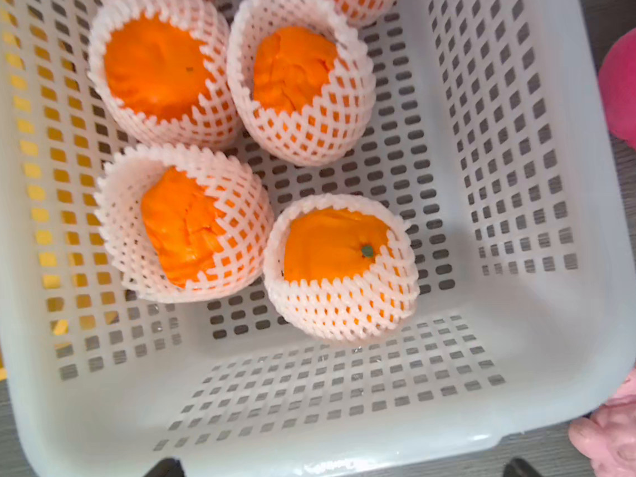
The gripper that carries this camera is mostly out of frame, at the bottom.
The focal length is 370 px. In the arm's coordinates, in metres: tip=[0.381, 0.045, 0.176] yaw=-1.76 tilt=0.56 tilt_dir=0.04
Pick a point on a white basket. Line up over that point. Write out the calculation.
White basket: pixel (296, 444)
Where the gripper would land: (375, 390)
Error right in the image ≈ -0.033 m
Error up in the image ≈ -0.018 m
Image right, in the arm's axes = (cos(yaw), sin(yaw)) = (cos(-1.76), sin(-1.76)) = (-0.188, -0.982)
Image up, in the arm's axes = (-sin(yaw), cos(yaw)) = (0.982, -0.188)
Move = error right * image right + error up * image up = -0.033 * (-0.188, -0.982) + (-0.018) * (0.982, -0.188) = (-0.011, 0.036) m
Goal = tip + move = (0.381, 0.045) + (-0.011, 0.036) = (0.370, 0.081) m
Distance to move = sqrt((-0.011)^2 + 0.036^2) = 0.038 m
Lined up before moving (within 0.02 m)? 0.038 >= 0.02, so no
